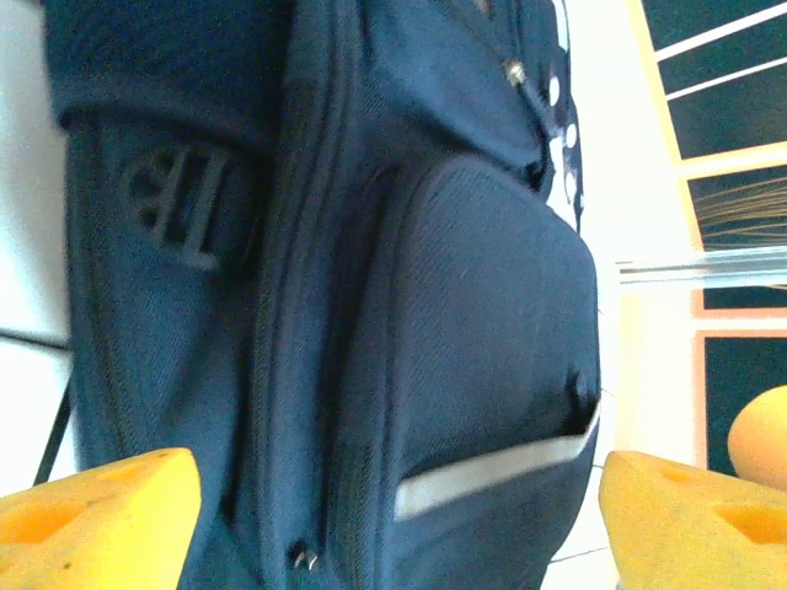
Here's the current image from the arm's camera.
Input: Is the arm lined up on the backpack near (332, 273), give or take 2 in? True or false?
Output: True.
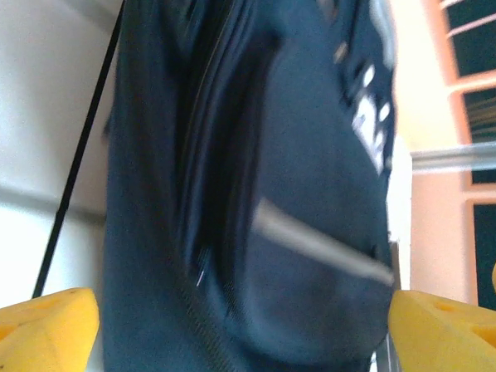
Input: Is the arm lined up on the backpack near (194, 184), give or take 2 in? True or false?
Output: True.
